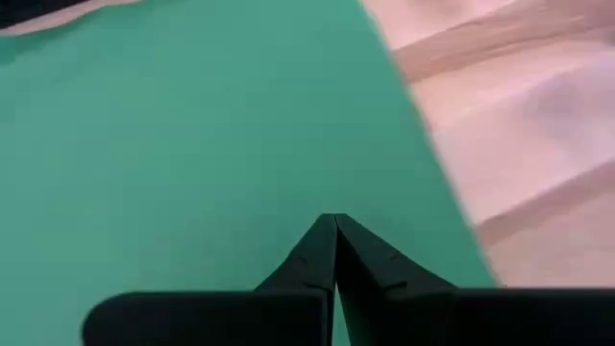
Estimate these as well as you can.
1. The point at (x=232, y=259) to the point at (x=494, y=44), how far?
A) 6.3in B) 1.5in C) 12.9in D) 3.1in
A
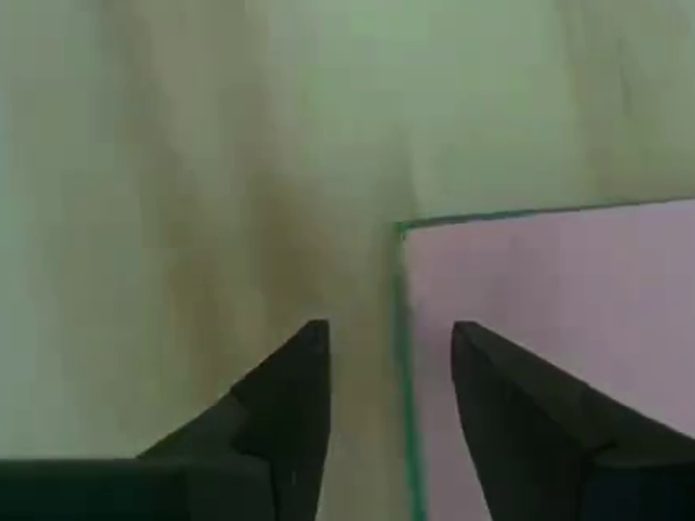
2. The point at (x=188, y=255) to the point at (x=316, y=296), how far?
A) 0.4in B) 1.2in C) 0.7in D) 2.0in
B
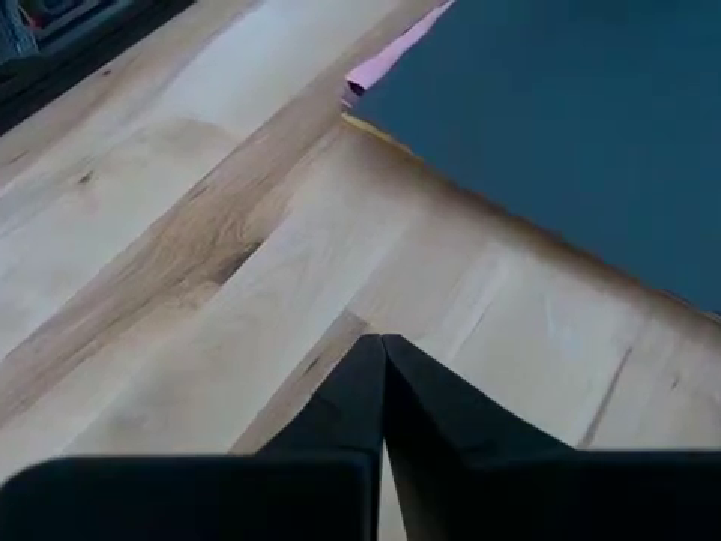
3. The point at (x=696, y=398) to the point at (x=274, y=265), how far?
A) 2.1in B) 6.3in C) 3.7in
B
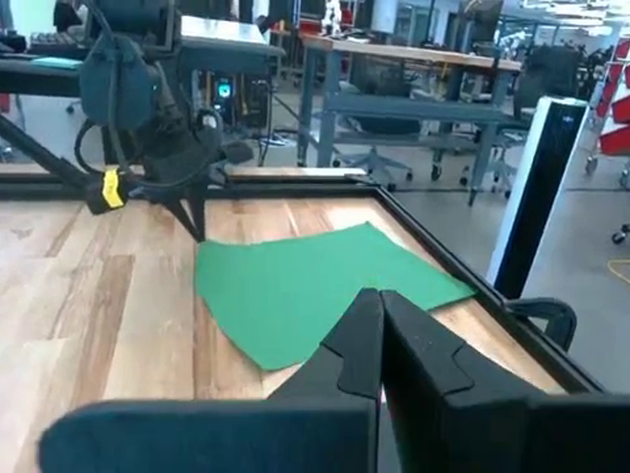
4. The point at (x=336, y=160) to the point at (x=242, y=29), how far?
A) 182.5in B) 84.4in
B
